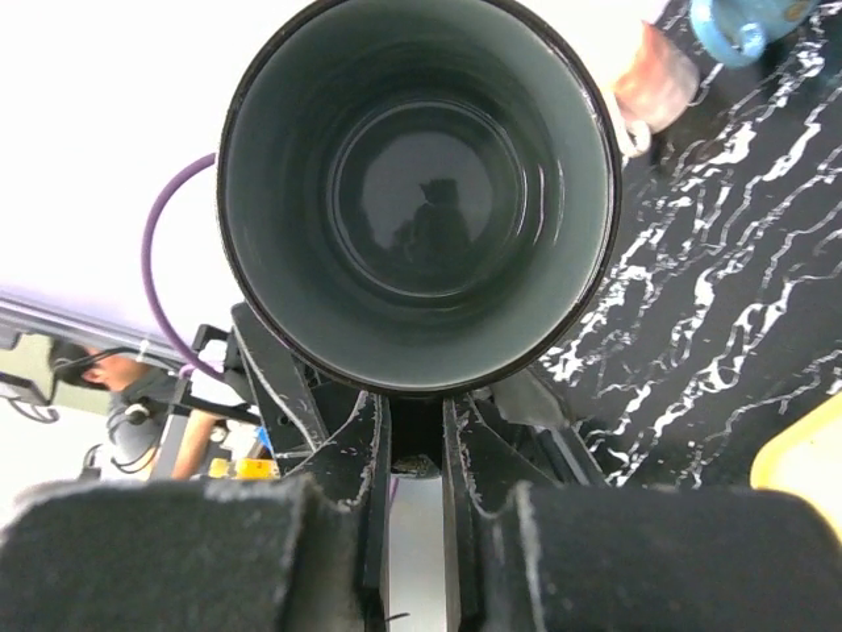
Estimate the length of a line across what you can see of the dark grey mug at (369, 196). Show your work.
Actual size ≈ 8.6 cm
Edges: (217, 196), (619, 196)
Apparent size = 619 - 217 = 402 px
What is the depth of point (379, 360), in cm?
12.8
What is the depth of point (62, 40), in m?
0.530
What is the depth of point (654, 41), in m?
0.489
